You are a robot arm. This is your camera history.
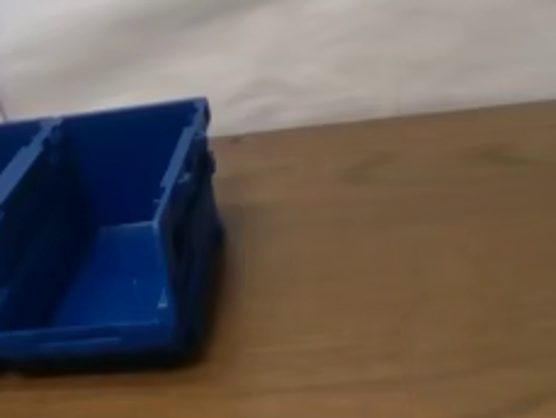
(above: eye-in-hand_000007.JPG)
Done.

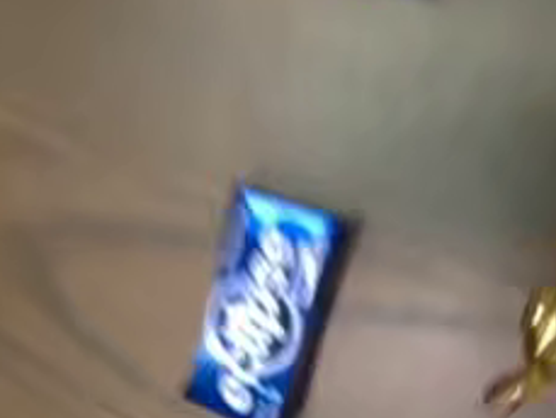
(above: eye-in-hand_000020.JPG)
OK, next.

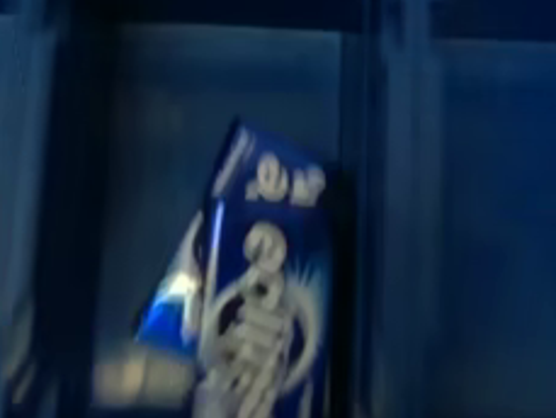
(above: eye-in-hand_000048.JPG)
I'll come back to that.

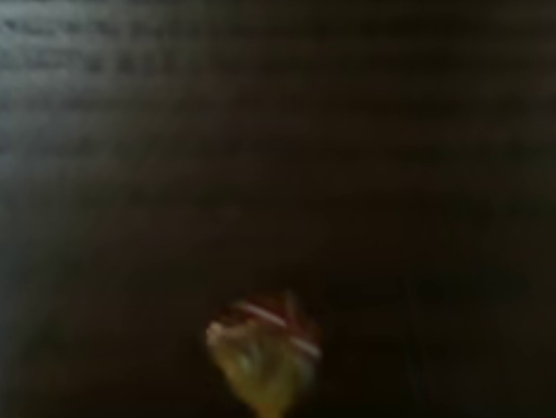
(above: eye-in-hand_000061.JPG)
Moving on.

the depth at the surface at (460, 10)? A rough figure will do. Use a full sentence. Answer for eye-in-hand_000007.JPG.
The z-distance from the camera to the surface at (460, 10) is 552mm.
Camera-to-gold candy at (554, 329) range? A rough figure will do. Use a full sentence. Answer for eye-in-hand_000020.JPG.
The camera's distance to the gold candy at (554, 329) comes out to 238mm.
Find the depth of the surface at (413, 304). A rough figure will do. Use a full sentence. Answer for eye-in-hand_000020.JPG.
The camera sees the surface at (413, 304) at a depth of 259mm.
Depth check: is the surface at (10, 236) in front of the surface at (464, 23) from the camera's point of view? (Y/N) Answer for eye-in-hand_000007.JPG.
Y.
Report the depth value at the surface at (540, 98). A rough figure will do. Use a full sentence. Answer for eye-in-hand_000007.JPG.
Measured from the camera, the surface at (540, 98) is 601mm away.
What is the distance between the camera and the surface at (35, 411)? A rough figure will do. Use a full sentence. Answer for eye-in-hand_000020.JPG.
The estimated depth of the surface at (35, 411) from the camera is 309mm.
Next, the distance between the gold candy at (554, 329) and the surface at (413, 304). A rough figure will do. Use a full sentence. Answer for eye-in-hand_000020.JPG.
Between the gold candy at (554, 329) and the surface at (413, 304), the distance is 44mm.
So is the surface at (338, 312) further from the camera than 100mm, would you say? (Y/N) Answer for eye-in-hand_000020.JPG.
Y.
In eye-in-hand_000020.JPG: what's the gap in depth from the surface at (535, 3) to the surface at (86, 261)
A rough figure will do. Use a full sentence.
The surface at (86, 261) sits deeper in the scene than the surface at (535, 3), by 56mm.
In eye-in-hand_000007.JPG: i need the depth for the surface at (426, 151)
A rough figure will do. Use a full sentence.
The image puts the surface at (426, 151) at a depth of 556mm.
